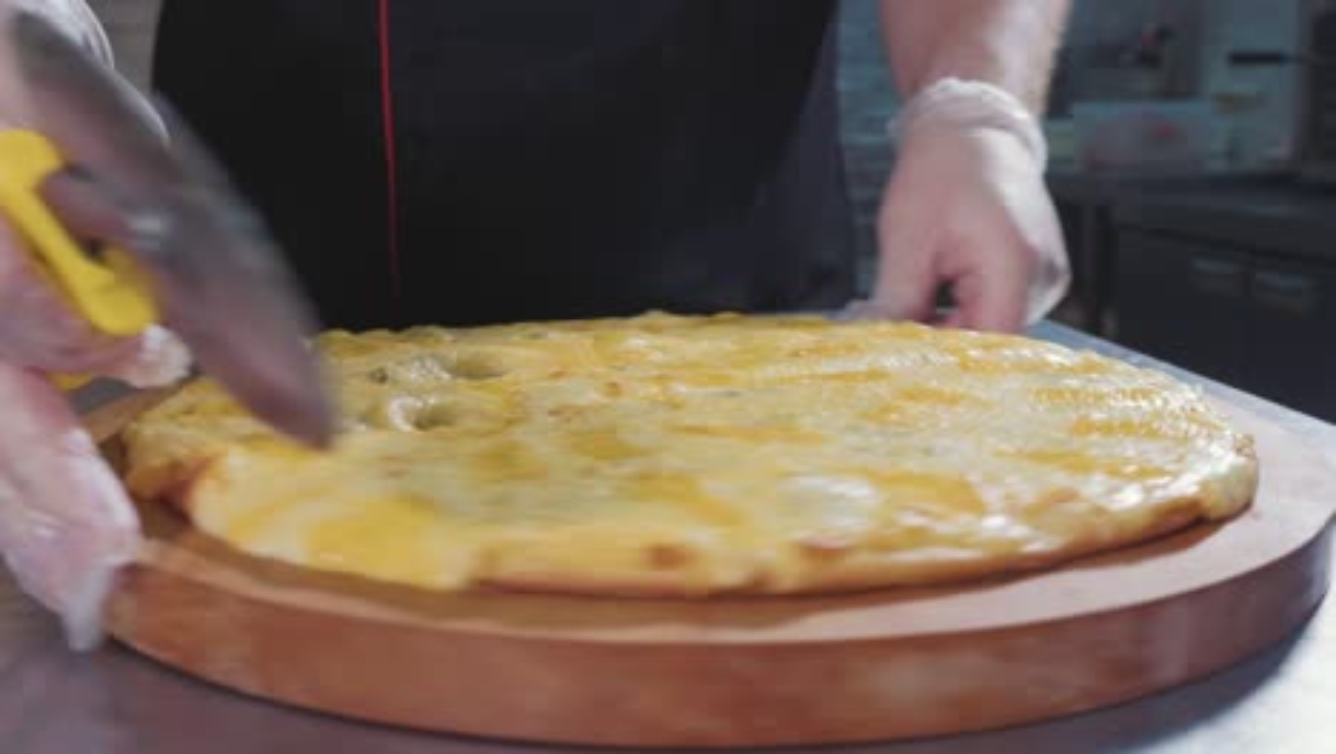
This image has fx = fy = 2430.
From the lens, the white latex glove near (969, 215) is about 989 mm away.
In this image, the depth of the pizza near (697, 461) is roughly 735 mm.
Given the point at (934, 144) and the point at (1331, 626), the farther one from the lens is the point at (934, 144).
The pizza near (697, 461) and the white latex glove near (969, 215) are 293 mm apart.
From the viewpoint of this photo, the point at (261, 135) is 1061 mm away.
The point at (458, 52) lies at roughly 1030 mm from the camera.
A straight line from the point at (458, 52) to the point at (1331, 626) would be 468 mm long.
